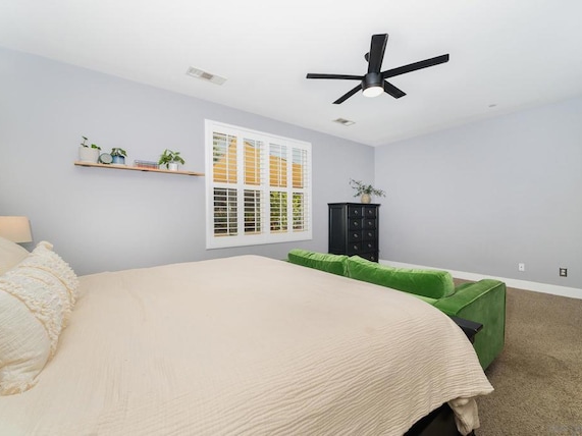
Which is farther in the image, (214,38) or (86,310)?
(214,38)

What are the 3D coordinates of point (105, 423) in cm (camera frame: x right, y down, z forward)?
(-39, 43, 57)

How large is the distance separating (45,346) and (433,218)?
5.40 meters

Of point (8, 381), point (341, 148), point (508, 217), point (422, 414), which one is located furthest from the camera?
point (341, 148)

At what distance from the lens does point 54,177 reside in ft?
9.00

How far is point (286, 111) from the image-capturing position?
3986 mm

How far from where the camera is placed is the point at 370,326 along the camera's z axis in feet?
3.32

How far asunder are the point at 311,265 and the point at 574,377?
2009mm

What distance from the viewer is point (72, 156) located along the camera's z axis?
2.82 m

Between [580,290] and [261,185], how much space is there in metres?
4.70

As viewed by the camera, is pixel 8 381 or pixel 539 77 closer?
pixel 8 381

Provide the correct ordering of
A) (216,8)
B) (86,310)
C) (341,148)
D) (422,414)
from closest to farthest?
(422,414), (86,310), (216,8), (341,148)

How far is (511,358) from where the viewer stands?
199 centimetres

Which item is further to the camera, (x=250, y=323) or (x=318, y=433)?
(x=250, y=323)

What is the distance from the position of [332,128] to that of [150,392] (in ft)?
15.5

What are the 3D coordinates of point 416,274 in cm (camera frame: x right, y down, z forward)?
(77, 35, 155)

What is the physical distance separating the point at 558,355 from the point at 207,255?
377 cm

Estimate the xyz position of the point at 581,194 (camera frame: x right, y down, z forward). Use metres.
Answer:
(3.92, -0.32, 3.31)

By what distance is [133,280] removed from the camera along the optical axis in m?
1.78

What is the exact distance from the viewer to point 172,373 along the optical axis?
73 cm

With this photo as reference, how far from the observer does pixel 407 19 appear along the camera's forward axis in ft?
6.74

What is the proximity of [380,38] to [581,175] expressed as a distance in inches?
143

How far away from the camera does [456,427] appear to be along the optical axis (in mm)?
1248
